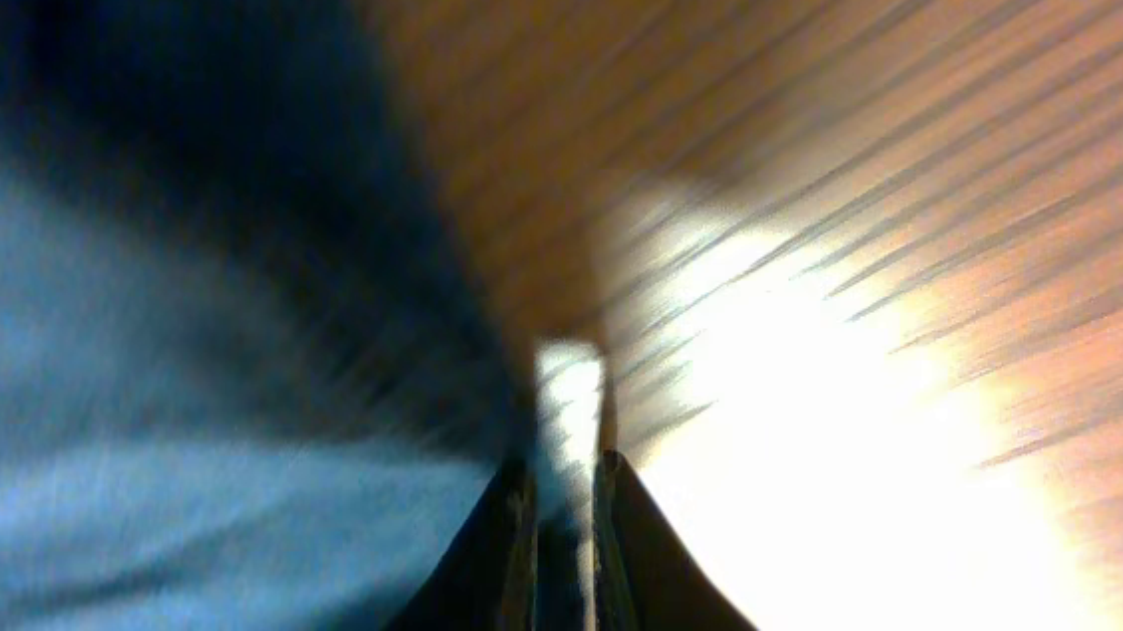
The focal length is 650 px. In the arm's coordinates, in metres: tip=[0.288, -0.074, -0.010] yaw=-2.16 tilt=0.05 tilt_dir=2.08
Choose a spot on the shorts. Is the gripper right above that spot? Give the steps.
Shorts: pixel (166, 411)
Going straight down, the gripper lands at: (559, 479)
Gap right in the image ≈ -0.057 m
Gap up in the image ≈ 0.012 m
Image right, in the arm's axes = (cos(yaw), sin(yaw)) = (cos(-2.16), sin(-2.16)) = (-0.556, -0.831)
Image up, in the arm's axes = (-sin(yaw), cos(yaw)) = (0.831, -0.556)
Move = gap right × image right + gap up × image up = -0.057 × (-0.556, -0.831) + 0.012 × (0.831, -0.556) = (0.042, 0.041) m
Goal = tip + move = (0.288, -0.074) + (0.042, 0.041) = (0.330, -0.033) m
Length of the move = √(0.042² + 0.041²) = 0.059 m
Lined up (within 0.02 m)? 0.059 ≥ 0.02, so no
